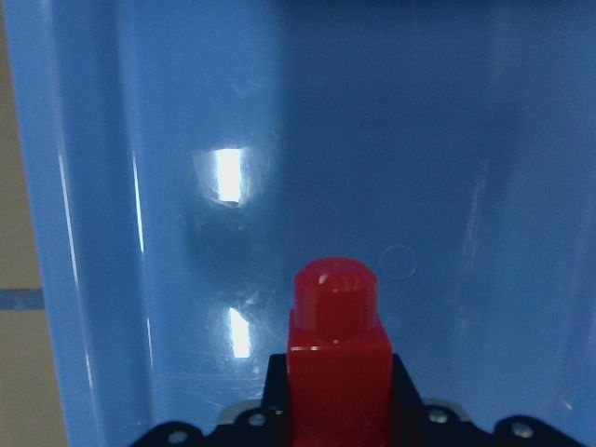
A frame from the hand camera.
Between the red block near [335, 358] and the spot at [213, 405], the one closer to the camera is the red block near [335, 358].
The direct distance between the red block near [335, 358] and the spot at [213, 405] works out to 10.1 cm.
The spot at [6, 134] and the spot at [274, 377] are 13.5 cm apart.
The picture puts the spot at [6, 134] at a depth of 16.3 cm.
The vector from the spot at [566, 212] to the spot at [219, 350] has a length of 15.9 cm.
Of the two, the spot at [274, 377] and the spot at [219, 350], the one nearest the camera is the spot at [274, 377].
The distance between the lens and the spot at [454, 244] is 18.3 cm.
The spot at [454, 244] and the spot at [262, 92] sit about 10.1 cm from each other.
